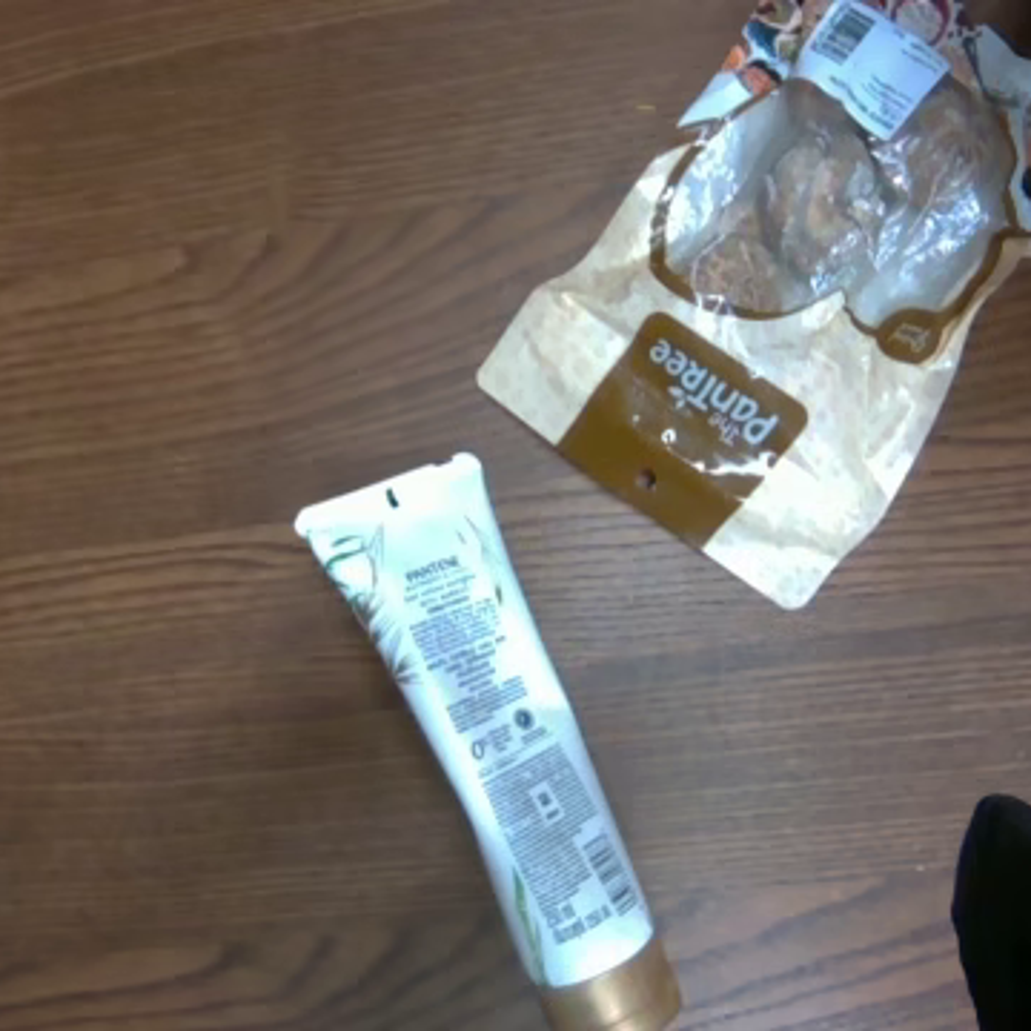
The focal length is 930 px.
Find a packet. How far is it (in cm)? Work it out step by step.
Position in the image: (725, 362)
Edge pixels: (672, 152), (959, 357)
Size in the image = sqrt((959 - 672)^2 + (357 - 152)^2) = 353 px
True size: about 13.7 cm
Distance = focal length * true size / size in the image = 930 * 13.7 / 353 = 36.1 cm
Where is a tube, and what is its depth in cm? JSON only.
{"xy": [402, 534], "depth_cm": 34.8}
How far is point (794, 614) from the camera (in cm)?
36.0
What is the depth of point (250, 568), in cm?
38.0
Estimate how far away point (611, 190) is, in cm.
38.2
